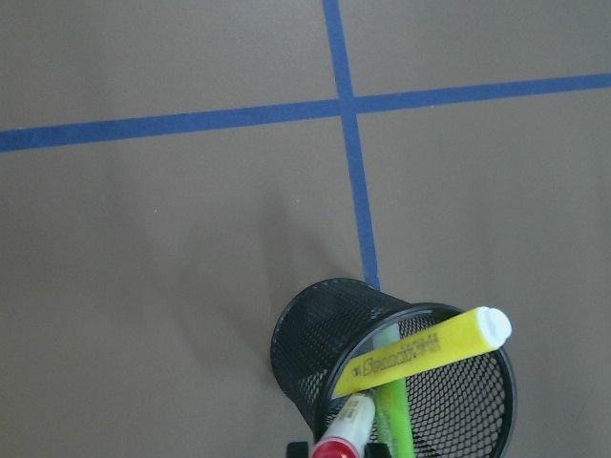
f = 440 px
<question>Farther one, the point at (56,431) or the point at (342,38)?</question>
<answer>The more distant is the point at (342,38).</answer>
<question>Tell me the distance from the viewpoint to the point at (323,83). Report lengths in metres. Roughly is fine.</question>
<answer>It's 0.26 meters away.</answer>
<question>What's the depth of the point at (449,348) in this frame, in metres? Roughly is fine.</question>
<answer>Looks like 0.17 meters.</answer>
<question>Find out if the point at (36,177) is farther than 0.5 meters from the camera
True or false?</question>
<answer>False</answer>
